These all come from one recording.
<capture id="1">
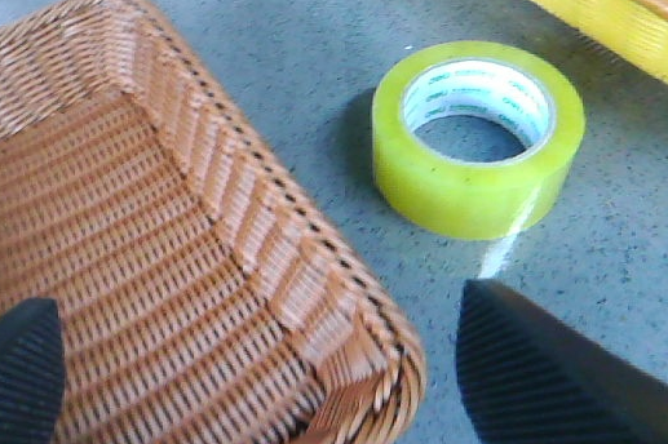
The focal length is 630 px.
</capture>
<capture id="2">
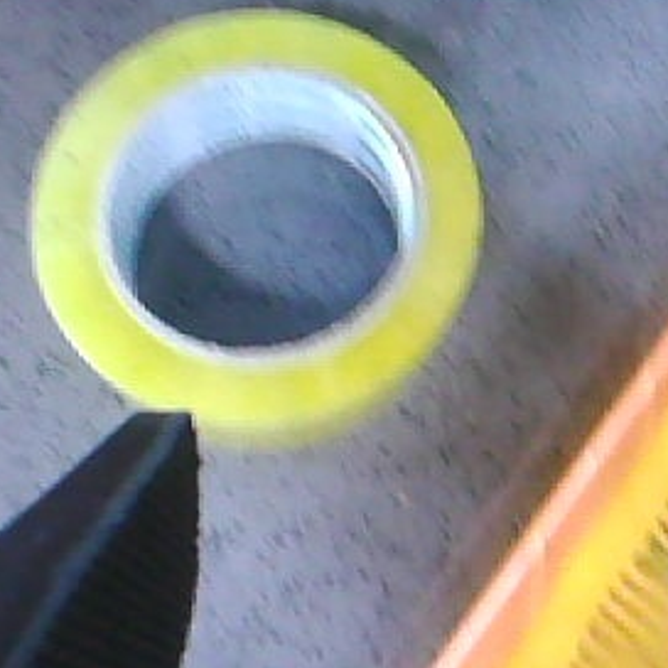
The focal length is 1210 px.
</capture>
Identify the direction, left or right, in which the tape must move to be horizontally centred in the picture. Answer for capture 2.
Right.

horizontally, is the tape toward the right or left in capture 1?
Right.

